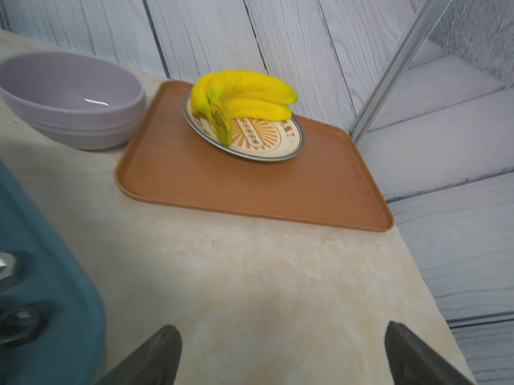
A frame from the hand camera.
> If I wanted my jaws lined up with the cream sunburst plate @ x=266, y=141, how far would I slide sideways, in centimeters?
It comes to 3.2 centimeters left.
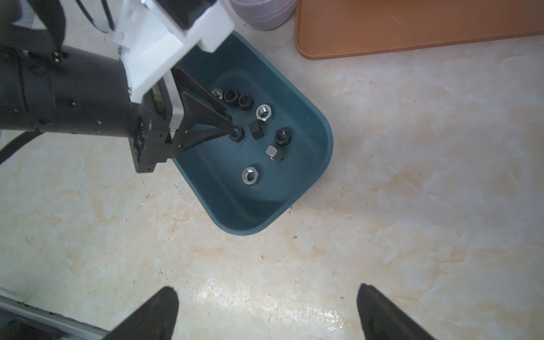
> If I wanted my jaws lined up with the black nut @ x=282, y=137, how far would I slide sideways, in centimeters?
It comes to 1.8 centimeters right.
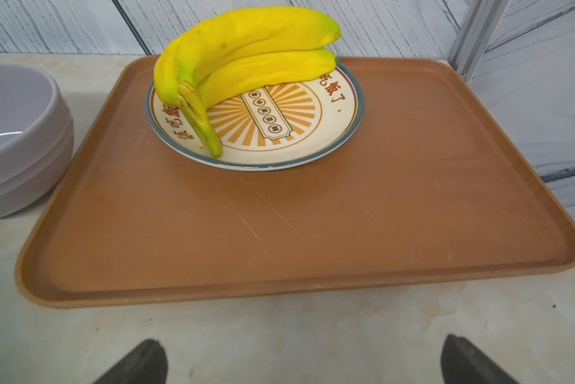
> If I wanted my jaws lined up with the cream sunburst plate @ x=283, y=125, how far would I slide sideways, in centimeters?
It comes to 2.2 centimeters left.
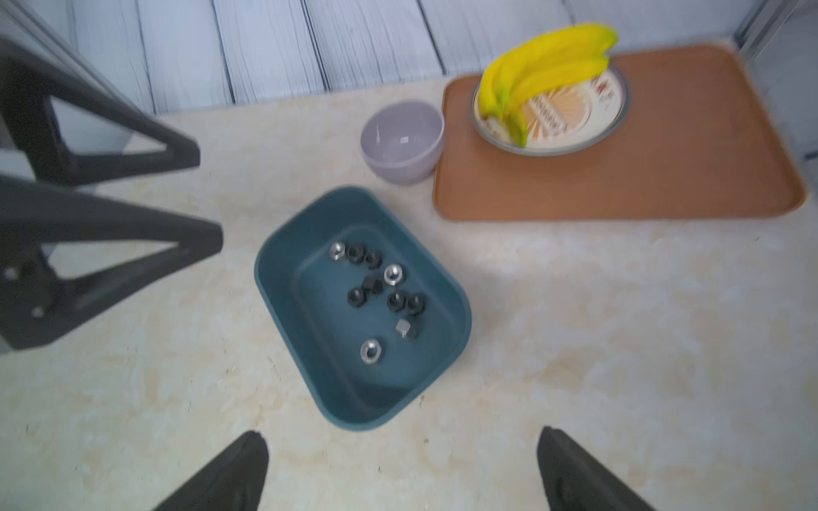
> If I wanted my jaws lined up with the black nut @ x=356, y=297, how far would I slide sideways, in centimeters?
It comes to 6.0 centimeters left.
